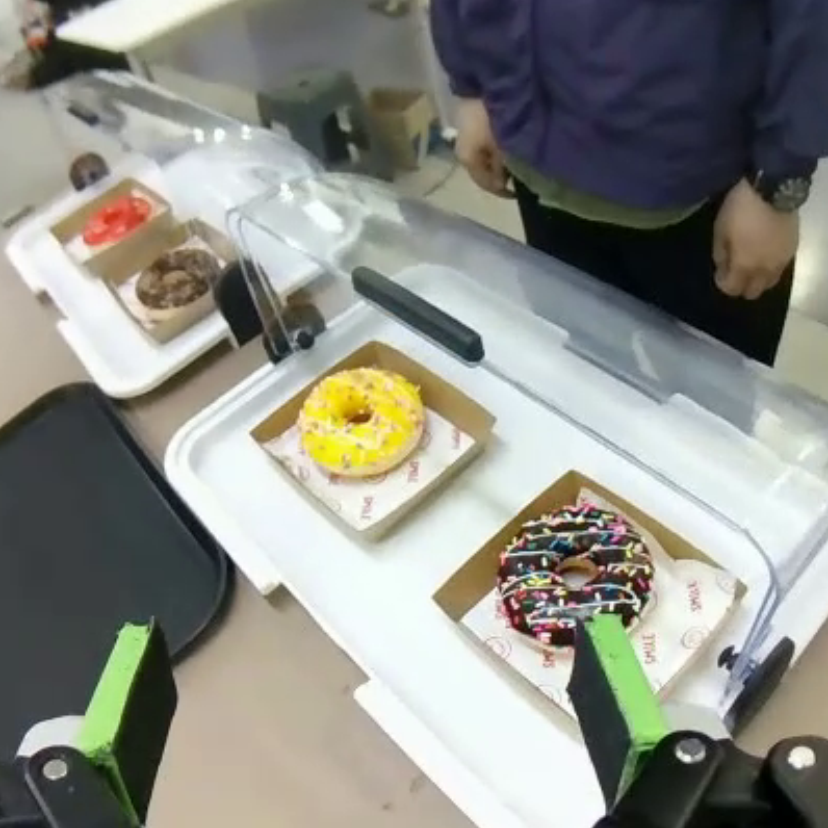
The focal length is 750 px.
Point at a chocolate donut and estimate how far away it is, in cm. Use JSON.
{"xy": [581, 539], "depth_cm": 43.7}
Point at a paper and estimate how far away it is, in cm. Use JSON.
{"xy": [360, 502], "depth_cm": 52.9}
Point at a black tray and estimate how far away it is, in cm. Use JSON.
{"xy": [55, 537], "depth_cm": 57.1}
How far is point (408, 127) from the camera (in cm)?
256.1
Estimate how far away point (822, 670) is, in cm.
38.5
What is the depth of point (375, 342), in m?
0.604
